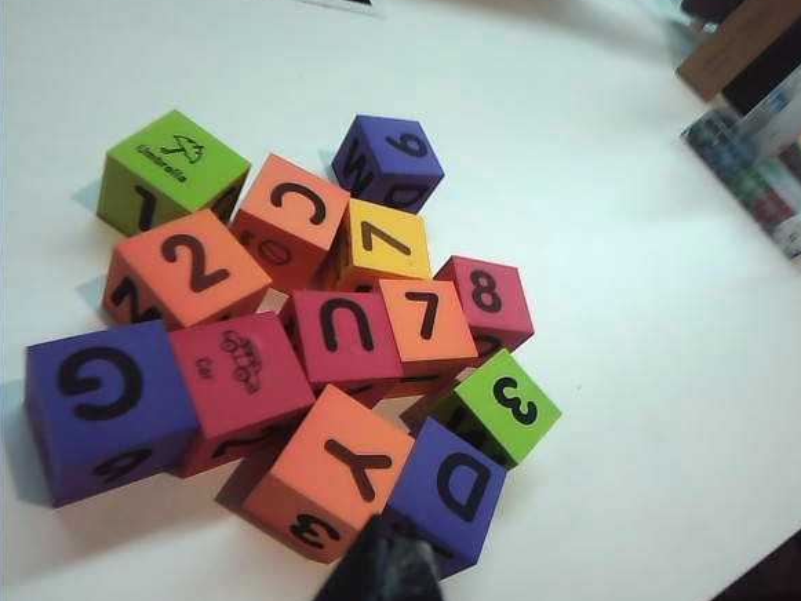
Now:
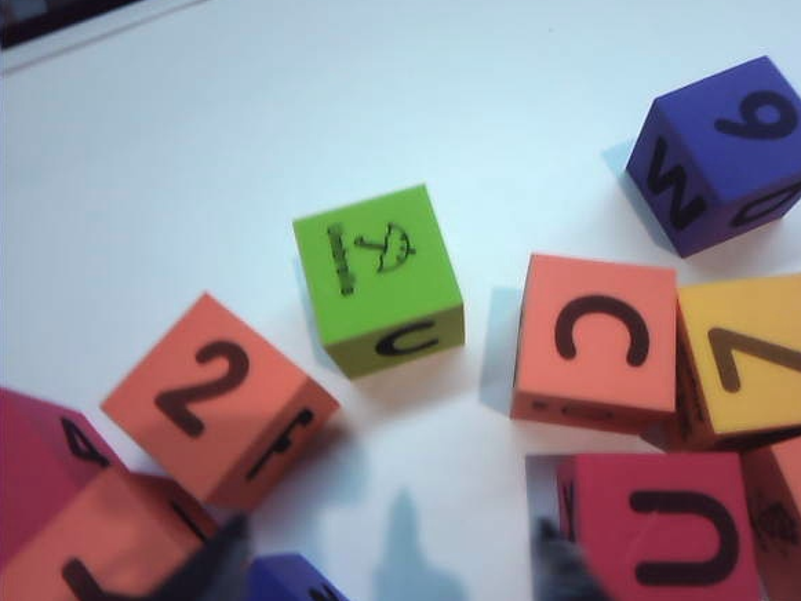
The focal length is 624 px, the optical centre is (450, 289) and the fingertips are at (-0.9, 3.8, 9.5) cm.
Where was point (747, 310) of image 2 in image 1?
[384, 220]
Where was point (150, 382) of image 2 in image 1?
out of view
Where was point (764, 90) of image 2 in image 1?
[413, 134]
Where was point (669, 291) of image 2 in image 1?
[344, 199]
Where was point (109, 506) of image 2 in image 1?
out of view
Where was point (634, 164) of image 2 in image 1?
[336, 161]
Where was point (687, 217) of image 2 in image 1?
[362, 185]
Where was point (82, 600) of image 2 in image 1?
out of view
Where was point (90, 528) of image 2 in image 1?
out of view
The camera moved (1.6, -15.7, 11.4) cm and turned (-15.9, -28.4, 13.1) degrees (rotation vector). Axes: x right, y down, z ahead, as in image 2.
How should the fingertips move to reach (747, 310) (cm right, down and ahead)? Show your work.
Match in image 1: (384, 220)
Lens distortion: small
With the camera's turn undone = (384, 220) rotated by (15.9, 28.4, -13.1) degrees = (674, 1)
Parallax in y = 1 - 310 = -309 px
Pixels from centre = 1 - 289 = -288 px
Depth = (focal length * move down - pixels from centre * move ahead) / parallax = (624 * (-15.7) - (-288) * 11.4) / (-309) = (-9796.8 - (-3283.2)) / (-309) = -6513.6 / (-309) = 21.1 cm
Right of the camera = (x - centre x) * depth / focal length = (747 - 450) * 21.1 / 624 = 10.0 cm
Down from the camera = (y - centre y) * depth / focal length = (310 - 289) * 21.1 / 624 = 0.7 cm
From the fingertips = (right, down, depth) - fingertips = (10.0, 0.7, 21.1) - (-0.9, 3.8, 9.5) = (10.9, -3.1, 11.6) cm
Is that point where the fingertips would close? no
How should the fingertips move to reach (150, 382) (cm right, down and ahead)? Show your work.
Match in image 1: out of view, so can't triangulate
Depth ~ 21.0 cm
Right of the camera = (x - centre x) * depth / focal length = (150 - 450) * 21.0 / 624 = -10.1 cm
Down from the camera = (y - centre y) * depth / focal length = (382 - 289) * 21.0 / 624 = 3.1 cm
From the fingertips = (right, down, depth) - fingertips = (-10.1, 3.1, 21.0) - (-0.9, 3.8, 9.5) = (-9.2, -0.7, 11.5) cm
Is that point where the fingertips would close? no
